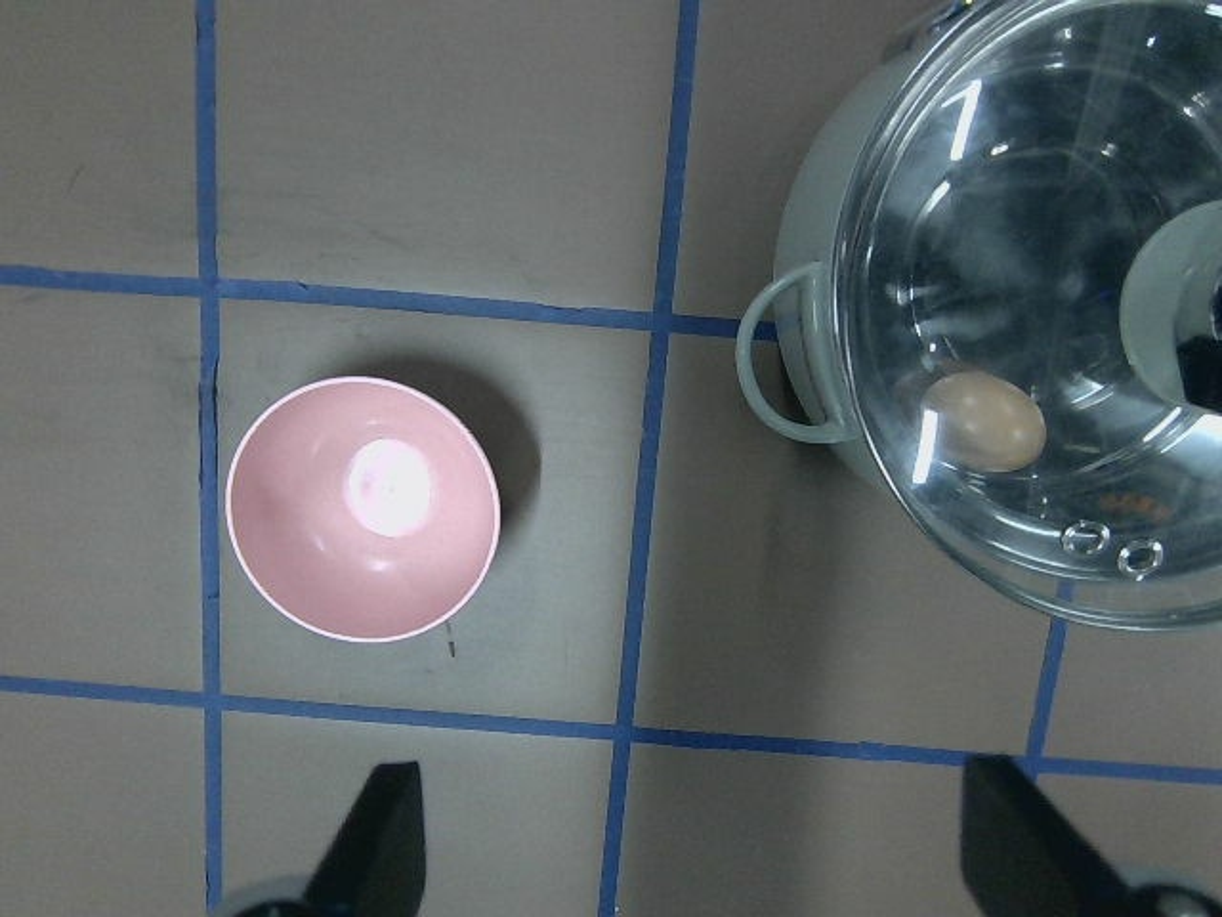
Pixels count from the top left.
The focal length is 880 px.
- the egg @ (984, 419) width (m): 0.04
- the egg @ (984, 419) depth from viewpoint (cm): 40
